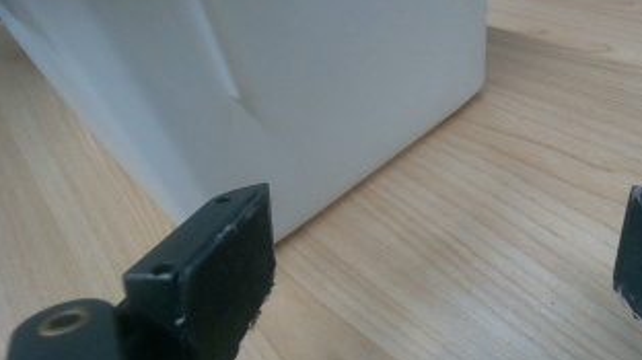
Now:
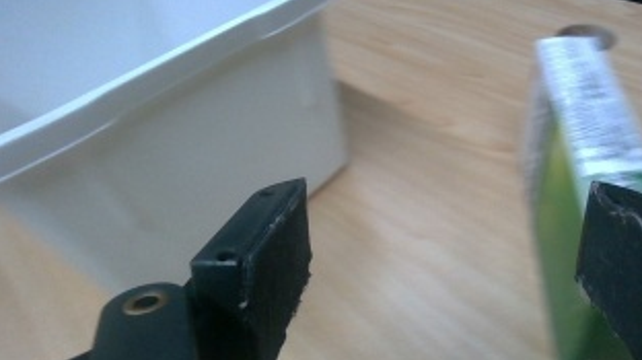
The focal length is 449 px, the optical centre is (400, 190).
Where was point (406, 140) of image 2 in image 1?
[553, 67]
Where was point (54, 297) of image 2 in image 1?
[114, 239]
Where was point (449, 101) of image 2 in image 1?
[598, 28]
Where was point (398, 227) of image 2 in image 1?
[570, 158]
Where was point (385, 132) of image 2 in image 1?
[522, 61]
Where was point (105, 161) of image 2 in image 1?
out of view
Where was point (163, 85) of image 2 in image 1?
out of view
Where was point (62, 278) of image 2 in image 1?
[125, 219]
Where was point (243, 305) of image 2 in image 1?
on the gripper
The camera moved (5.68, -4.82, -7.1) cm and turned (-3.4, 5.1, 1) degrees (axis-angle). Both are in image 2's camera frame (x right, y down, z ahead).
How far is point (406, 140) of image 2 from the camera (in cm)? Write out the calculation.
Match in image 1: (553, 67)
Lens distortion: small
Corrected for the turn = (553, 67) rotated by (3.4, -5.1, -1) degrees = (510, 39)
Disparity in x = 510 - 406 = 104 px
Pixels from centre = 510 - 400 = 110 px
Depth = (focal length * move right - pixels from centre * move ahead) / disparity = (449 * 5.68 - 110 * (-7.1)) / 104 = (2550.32 - (-781)) / 104 = 3331.32 / 104 = 32.0 cm
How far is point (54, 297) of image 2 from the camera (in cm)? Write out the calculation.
Match in image 1: (114, 239)
Lens distortion: small
Corrected for the turn = (114, 239) rotated by (3.4, -5.1, -1) degrees = (57, 220)
Disparity in y = 220 - 297 = -77 px
Pixels from centre = 220 - 190 = 30 px
Depth = (focal length * move down - pixels from centre * move ahead) / disparity = (449 * (-4.82) - 30 * (-7.1)) / (-77) = (-2164.18 - (-213)) / (-77) = -1951.18 / (-77) = 25.3 cm
